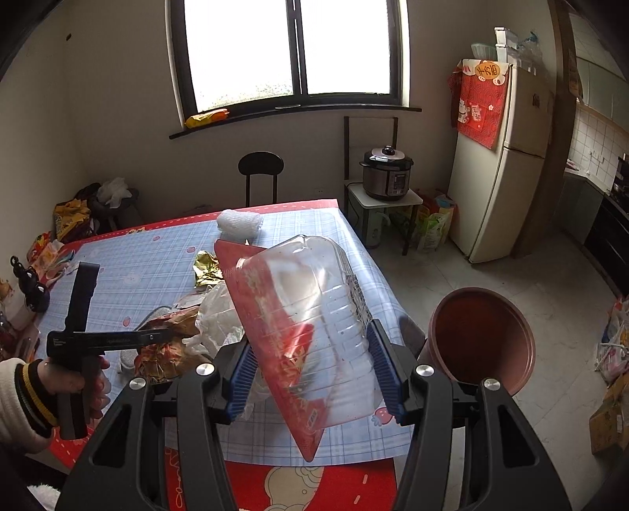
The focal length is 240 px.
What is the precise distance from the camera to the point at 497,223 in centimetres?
120.9

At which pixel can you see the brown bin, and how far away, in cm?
[480,338], 46.9 cm

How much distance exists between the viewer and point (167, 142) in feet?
3.663

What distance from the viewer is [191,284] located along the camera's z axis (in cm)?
47.8

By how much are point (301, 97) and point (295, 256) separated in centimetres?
150.6

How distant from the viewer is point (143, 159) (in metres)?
1.127

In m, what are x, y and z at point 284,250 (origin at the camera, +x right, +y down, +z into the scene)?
(-0.014, -0.005, 0.114)

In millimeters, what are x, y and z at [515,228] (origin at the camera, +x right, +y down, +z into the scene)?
(1448, -236, 1267)

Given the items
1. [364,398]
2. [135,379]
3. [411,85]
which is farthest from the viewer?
[411,85]

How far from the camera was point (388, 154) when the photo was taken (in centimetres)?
116.1

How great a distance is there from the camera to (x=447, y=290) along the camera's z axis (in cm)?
131.3

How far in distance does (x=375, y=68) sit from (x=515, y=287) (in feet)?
5.844

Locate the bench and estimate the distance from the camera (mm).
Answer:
(157,267), 527 mm

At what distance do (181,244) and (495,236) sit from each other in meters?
1.741

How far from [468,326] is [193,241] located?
737 mm

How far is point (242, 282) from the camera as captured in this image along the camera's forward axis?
10.3cm

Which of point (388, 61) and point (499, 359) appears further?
point (388, 61)

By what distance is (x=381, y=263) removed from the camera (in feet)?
5.011

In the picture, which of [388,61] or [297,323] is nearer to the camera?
[297,323]
